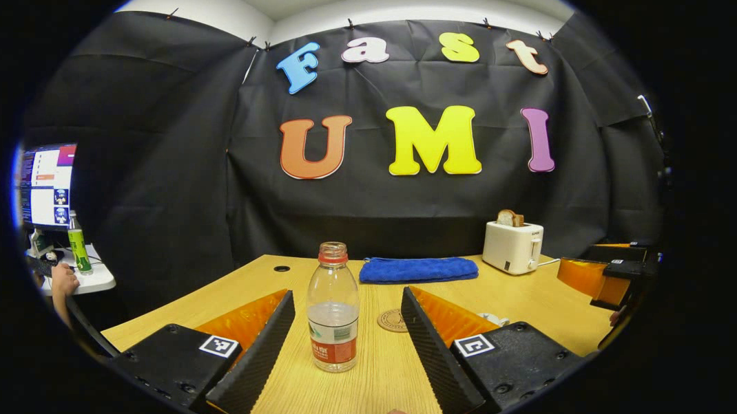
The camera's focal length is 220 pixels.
Operator: Which one's further back, the white toaster at (512, 247) or the round coaster at (391, 320)?
Robot: The white toaster, by depth.
Operator: If you stretched a string from the white toaster at (512, 247) straight to pixel (184, 207), how long would it be? In mm, please.
Robot: Straight line: 1088 mm.
Operator: What's the range from the camera to the folded blue towel at (418, 270)? In mm, please.
Robot: It's roughly 560 mm from the lens.
Operator: Which of these two is further from the camera: pixel (319, 101), pixel (202, 205)?
Robot: Pixel (319, 101), I'd say.
Operator: Report the depth value at pixel (286, 60). In mm, please.
Robot: Around 778 mm.
Operator: Could you check which is nearer to the camera, pixel (332, 324) or pixel (313, 187)?
Robot: Pixel (332, 324).
